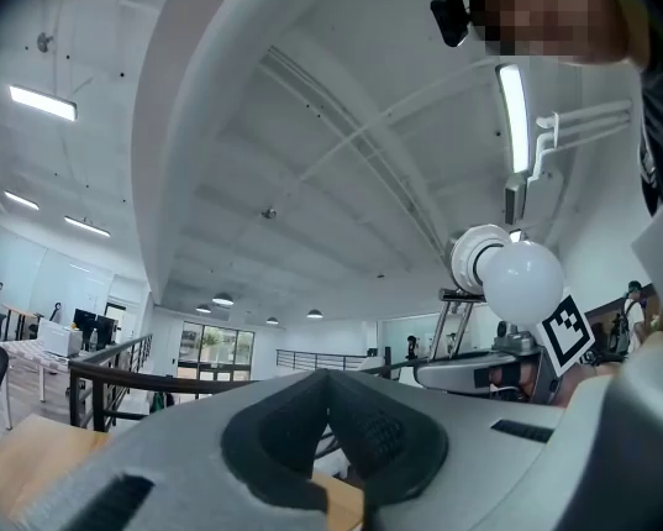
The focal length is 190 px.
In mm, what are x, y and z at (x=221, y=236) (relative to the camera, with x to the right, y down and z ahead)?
(-2771, -767, 4301)

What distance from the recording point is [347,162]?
101.36 inches

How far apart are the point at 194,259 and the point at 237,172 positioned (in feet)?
12.908

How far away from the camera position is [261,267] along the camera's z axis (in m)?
5.782

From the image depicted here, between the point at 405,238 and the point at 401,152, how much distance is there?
2.489 meters

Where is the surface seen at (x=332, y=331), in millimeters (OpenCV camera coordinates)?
(52, 2516, 6809)

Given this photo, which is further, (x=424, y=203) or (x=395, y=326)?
(x=395, y=326)

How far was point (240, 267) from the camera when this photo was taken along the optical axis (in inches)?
225.36

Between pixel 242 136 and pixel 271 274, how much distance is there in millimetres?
4718

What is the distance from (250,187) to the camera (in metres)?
3.024

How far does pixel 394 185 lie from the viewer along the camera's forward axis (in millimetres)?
2710

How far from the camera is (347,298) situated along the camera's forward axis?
6.695m

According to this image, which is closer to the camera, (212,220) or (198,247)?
(212,220)

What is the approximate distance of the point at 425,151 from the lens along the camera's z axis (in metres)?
2.221

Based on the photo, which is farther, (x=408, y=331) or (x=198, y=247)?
(x=408, y=331)

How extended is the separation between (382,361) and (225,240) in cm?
573.6

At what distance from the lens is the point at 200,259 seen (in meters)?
5.147

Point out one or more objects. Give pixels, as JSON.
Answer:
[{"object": "bulb", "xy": [521, 279]}]
